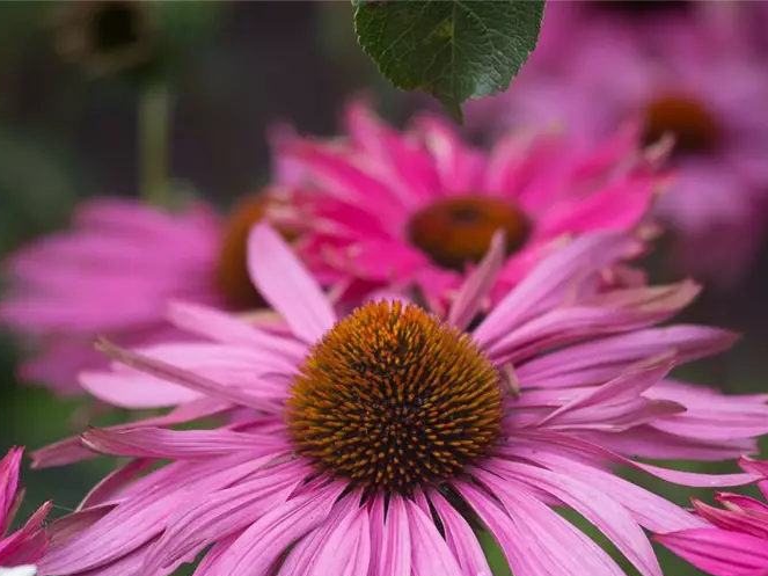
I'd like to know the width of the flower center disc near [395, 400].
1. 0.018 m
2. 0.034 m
2
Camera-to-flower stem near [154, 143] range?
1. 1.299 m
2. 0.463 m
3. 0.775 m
2
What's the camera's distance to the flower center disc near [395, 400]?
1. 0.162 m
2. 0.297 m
2
